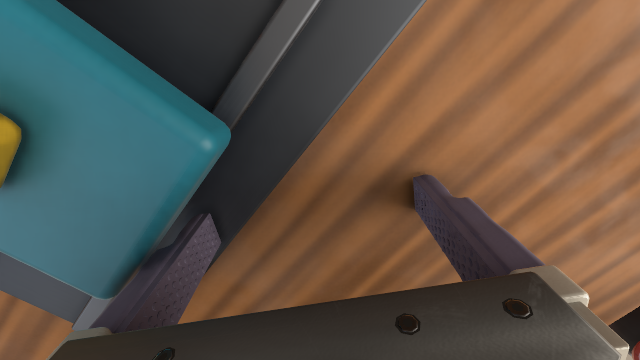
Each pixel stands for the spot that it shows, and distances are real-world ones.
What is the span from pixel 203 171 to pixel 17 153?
0.057m

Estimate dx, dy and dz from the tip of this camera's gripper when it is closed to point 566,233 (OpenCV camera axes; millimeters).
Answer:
(146, 14, 8)

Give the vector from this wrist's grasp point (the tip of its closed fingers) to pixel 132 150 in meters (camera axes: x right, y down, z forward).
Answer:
(-0.056, -0.026, -0.062)

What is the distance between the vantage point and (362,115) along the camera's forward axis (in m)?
0.133

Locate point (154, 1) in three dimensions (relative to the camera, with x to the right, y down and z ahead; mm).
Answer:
(-68, -73, 114)

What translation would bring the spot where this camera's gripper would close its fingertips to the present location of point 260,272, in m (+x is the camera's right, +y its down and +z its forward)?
(-0.032, 0.039, 0.016)

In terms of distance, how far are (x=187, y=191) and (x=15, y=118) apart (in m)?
0.053

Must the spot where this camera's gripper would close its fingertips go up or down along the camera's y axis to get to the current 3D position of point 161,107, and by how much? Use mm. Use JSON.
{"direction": "up", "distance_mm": 39}

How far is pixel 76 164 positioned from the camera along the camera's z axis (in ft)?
0.298

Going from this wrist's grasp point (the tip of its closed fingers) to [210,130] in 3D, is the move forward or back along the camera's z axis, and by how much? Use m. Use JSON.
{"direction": "back", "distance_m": 0.058}

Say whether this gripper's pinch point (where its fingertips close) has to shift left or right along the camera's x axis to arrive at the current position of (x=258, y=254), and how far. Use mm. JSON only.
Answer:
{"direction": "left", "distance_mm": 32}

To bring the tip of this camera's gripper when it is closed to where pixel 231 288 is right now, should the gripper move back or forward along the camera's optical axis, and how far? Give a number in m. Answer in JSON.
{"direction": "forward", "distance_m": 0.021}

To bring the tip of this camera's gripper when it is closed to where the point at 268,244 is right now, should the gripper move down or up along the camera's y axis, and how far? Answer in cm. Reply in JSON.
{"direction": "down", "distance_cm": 2.0}

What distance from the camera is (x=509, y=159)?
142mm

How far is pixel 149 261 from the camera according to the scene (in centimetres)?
11.6

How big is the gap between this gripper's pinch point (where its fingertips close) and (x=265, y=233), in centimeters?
3.1

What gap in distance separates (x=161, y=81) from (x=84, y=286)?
86 mm

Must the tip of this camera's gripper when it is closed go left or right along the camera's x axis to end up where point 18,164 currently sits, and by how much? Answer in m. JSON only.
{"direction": "left", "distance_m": 0.094}

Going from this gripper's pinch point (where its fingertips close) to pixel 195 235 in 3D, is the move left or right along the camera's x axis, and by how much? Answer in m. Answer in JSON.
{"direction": "left", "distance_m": 0.056}

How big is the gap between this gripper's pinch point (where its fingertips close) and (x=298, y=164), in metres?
0.027
